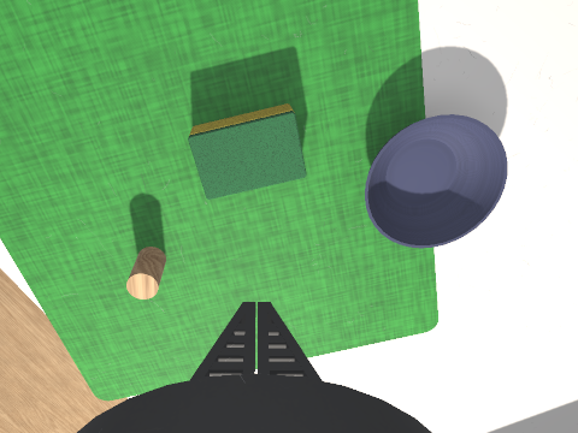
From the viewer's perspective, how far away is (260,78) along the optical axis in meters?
0.375

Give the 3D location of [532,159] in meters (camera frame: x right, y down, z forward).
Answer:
(0.245, -0.058, 0.443)

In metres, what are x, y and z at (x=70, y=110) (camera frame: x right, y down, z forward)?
(-0.198, -0.097, 0.366)

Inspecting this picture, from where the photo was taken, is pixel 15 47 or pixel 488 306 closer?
pixel 15 47

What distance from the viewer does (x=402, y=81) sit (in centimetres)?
39.1

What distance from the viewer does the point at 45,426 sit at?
1.559m

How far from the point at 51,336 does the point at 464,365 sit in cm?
133.8

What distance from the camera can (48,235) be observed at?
16.41 inches

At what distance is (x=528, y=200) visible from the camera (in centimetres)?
46.4

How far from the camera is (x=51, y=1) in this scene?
0.328 meters

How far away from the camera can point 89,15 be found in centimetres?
33.6

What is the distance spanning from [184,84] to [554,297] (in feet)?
1.613

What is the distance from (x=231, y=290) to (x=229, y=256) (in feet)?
0.147

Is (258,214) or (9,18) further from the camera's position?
(258,214)

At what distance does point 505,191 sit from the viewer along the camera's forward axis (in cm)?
45.6

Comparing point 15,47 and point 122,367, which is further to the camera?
point 122,367

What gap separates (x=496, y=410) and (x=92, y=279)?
571 mm
